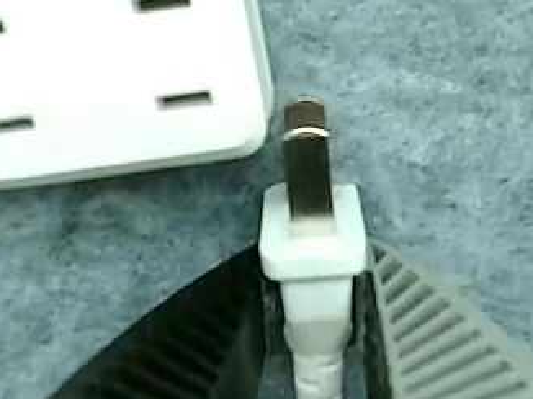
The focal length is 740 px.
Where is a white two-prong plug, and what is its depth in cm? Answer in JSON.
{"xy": [314, 236], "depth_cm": 11.1}
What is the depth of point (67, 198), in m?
0.119
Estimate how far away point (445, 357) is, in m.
0.099
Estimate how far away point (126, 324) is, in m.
0.126
